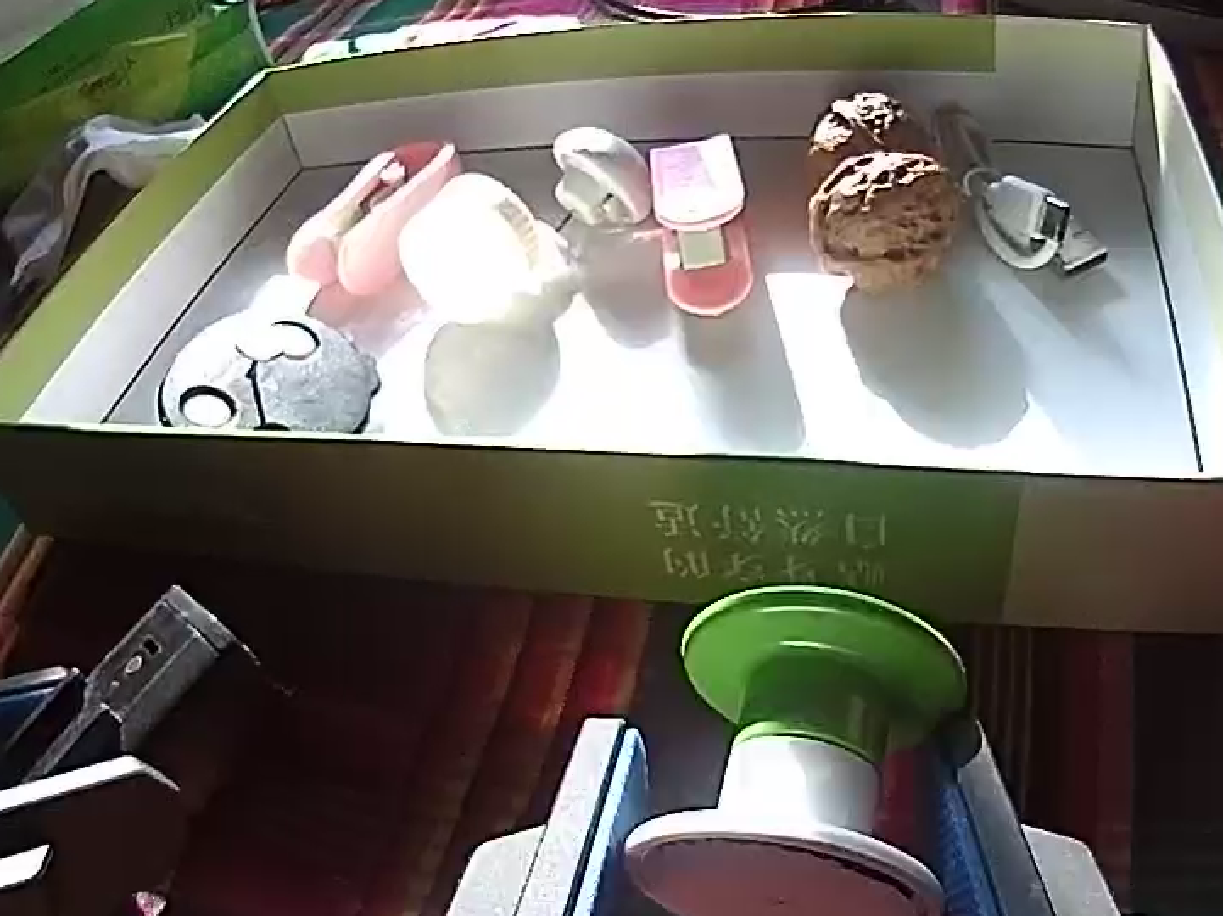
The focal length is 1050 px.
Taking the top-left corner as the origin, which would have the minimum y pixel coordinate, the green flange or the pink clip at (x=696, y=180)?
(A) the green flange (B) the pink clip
(B) the pink clip
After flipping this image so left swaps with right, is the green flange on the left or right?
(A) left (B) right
(A) left
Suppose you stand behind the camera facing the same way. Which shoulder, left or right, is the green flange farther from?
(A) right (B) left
(B) left
